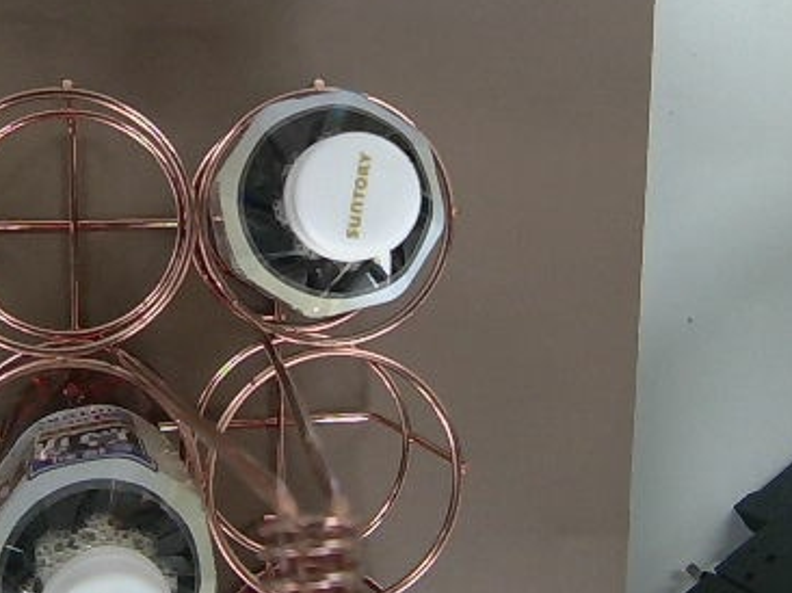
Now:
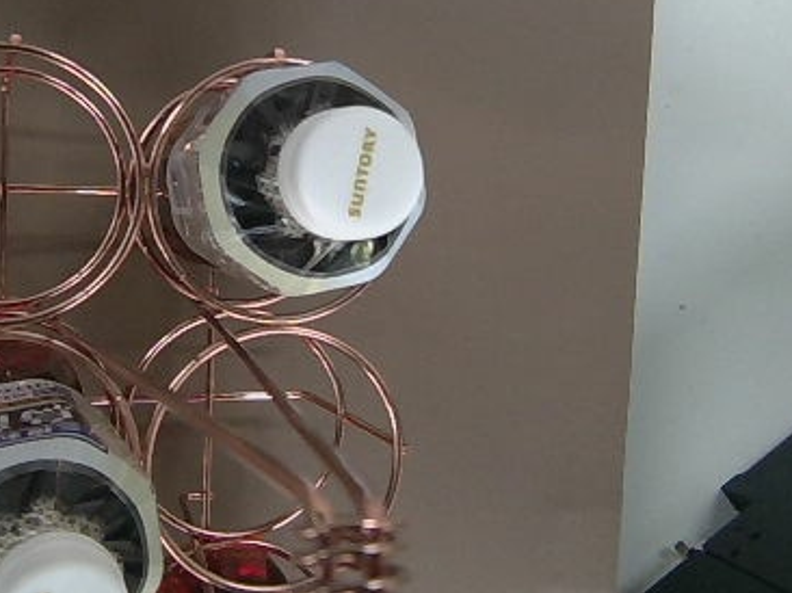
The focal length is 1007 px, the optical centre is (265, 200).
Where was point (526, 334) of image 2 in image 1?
[527, 353]
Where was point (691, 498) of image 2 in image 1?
[704, 518]
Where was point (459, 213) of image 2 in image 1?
[455, 228]
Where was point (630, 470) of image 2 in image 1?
[639, 491]
